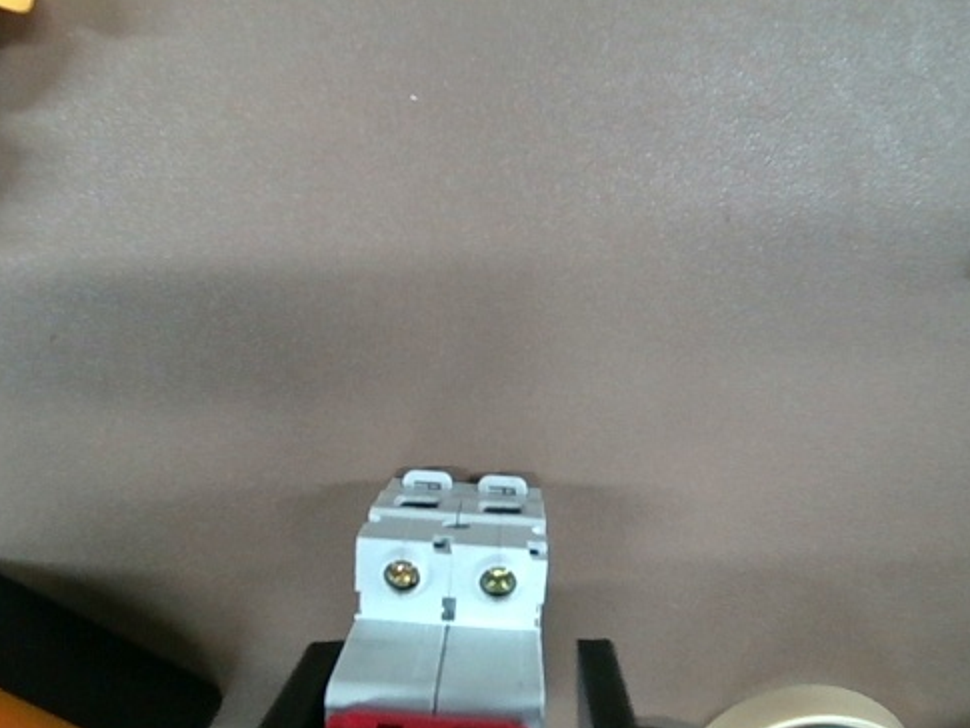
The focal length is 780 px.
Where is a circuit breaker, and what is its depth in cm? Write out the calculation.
Location: (437, 689)
Edges: (334, 670), (542, 676)
Apparent size = √((542 - 334)² + (676 - 670)²) = 208 px
Actual size ≈ 3.5 cm
Distance from the camera = focal length · actual size / apparent size = 780 · 3.5 / 208 = 13.1 cm
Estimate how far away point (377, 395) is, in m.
0.179
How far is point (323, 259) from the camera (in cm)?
17.3
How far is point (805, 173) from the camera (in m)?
0.167
